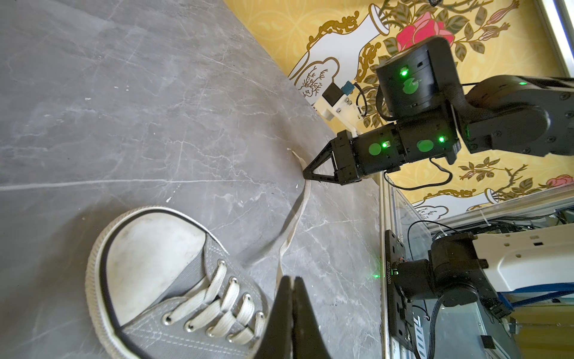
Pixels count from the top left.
Tell me the distance between the camera and the sneaker at pixel (149, 258).
roughly 5.4 inches
In this picture, how far from the camera is the surface at (480, 109)?
roughly 7.8 inches
camera to the surface at (414, 73) longer than camera to the surface at (137, 264)? True or false?
true
At what distance from the camera does the surface at (88, 64) appear?
roughly 7.9 inches
